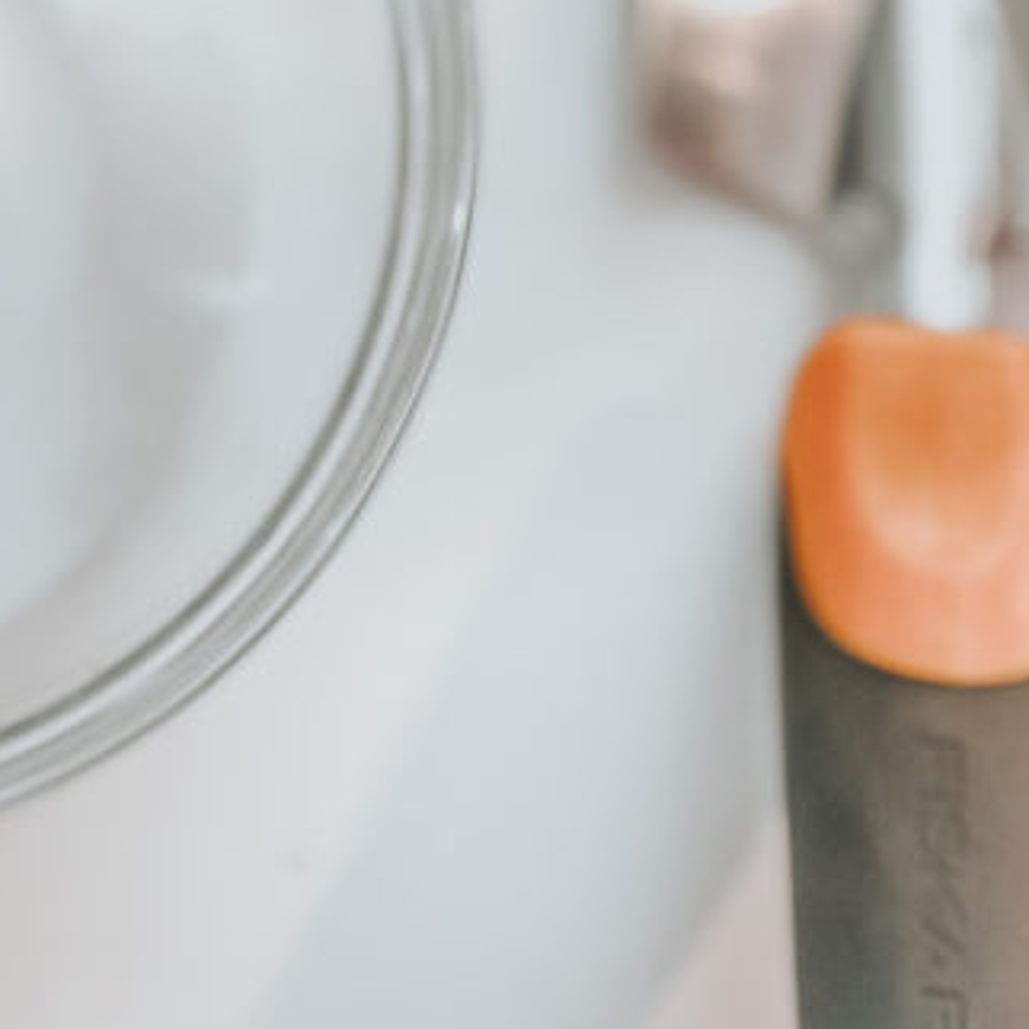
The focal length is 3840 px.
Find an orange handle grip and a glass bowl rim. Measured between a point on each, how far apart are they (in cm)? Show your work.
Orange handle grip: at (931, 500), depth ≈ 50.6 cm
Glass bowl rim: at (385, 330), depth ≈ 52.3 cm
Difference across the image ≈ 7.3 cm
Depth difference = 52.3 - 50.6 = 1.7 cm
Total distance = √(difference across the image² + depth difference²) = √(7.3² + 1.7²) = 7.5 cm
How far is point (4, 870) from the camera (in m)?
0.532
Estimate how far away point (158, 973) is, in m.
0.532
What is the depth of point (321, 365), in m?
0.539
